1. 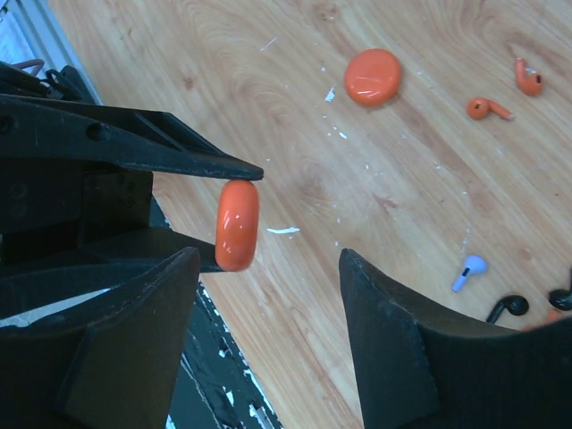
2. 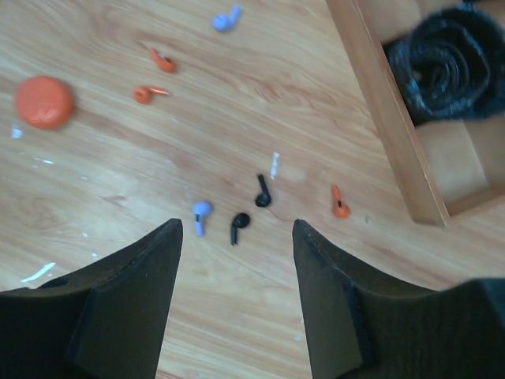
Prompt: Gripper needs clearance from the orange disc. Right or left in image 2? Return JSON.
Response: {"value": "right"}

